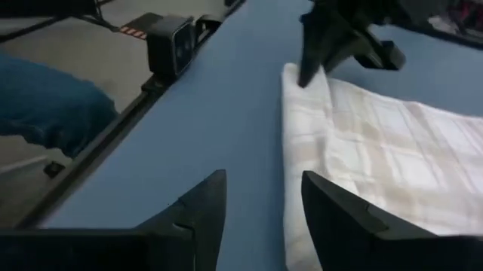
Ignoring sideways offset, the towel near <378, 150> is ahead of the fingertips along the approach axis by 5.0 in.
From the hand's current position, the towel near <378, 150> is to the right.
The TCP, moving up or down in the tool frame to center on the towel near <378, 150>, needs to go 1.7 in down.
